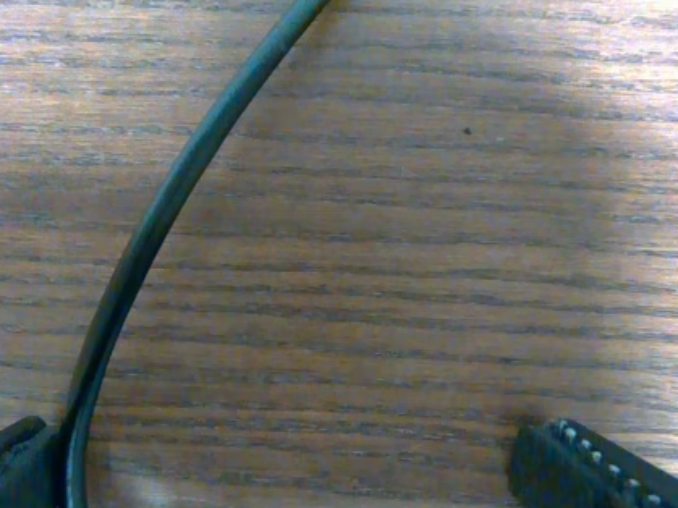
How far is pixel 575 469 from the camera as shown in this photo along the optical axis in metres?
0.09

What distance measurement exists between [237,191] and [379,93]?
3.2 cm

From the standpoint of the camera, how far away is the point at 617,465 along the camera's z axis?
0.266 feet

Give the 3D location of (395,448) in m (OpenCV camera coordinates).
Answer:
(0.010, 0.036, 0.098)

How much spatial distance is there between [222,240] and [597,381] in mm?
75

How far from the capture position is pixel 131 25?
97 mm

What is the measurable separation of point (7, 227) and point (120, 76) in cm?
3.6

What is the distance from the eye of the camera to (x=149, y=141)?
97mm

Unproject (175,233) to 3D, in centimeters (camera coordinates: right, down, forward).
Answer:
(-3.1, -0.4, 9.7)

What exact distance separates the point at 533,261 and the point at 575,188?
0.052ft

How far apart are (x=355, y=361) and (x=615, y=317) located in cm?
5.0

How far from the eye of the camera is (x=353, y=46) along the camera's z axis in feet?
0.33

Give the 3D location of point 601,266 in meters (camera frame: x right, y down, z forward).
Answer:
(0.049, 0.002, 0.102)

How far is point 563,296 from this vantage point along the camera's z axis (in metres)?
0.10

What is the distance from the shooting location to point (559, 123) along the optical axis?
102 millimetres

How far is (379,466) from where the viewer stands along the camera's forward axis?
98 millimetres

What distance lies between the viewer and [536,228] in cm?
10.1

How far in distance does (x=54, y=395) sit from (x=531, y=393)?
90mm
